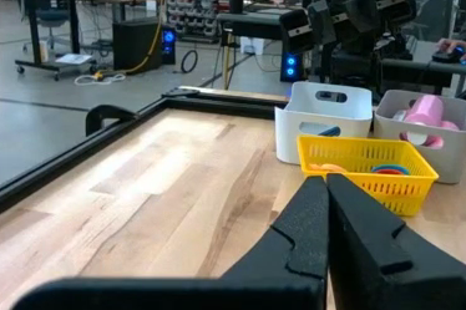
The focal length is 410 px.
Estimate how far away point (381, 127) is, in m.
0.556
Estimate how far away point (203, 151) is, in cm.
60.8
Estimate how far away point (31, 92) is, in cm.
331.7
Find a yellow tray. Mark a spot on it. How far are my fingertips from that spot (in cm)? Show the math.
Where the fingertips would meet: at (322, 191), depth ≈ 11.0 cm
Yellow tray: at (358, 155), depth ≈ 54.7 cm
Ahead = object depth − fingertip depth = 54.7 − 11.0 = 43.7 cm
Right of the fingertips ≈ 8.9 cm
Down from the fingertips ≈ 2.7 cm
Straight-line distance = √(ahead² + right² + down²) = √(43.7² + 8.9² + 2.7²) = 44.7 cm
